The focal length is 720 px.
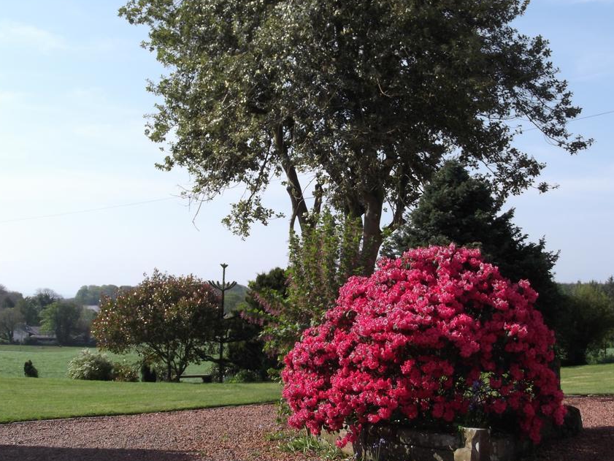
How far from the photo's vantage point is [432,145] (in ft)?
51.4

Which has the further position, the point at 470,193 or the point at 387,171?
the point at 387,171

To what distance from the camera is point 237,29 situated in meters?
15.3

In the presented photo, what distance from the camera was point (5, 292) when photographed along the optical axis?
69203 mm

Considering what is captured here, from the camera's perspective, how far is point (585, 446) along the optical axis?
762cm

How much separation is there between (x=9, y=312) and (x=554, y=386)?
182ft

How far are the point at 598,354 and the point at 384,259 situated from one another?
22725 mm

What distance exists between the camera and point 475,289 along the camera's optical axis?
744 cm

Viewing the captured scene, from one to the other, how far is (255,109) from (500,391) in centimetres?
1070

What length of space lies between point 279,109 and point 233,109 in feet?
4.57

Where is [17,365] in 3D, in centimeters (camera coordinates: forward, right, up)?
(3132, -1240, -577)

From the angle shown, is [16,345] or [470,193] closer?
[470,193]

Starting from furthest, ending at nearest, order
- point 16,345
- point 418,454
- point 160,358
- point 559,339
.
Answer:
point 16,345 > point 160,358 > point 559,339 > point 418,454

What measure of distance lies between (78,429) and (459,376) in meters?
5.42

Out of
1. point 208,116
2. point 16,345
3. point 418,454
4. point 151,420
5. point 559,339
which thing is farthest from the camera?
point 16,345

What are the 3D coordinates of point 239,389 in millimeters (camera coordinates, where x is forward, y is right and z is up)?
(15290, -1422, -3319)

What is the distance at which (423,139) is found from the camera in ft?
50.3

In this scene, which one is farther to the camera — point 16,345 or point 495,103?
point 16,345

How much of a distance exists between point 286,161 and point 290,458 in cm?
998

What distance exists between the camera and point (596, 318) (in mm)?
26365

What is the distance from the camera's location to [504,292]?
7285 mm

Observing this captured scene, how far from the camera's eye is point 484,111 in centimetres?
1510

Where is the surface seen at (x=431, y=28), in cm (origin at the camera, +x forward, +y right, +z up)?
(1430, 247, 401)
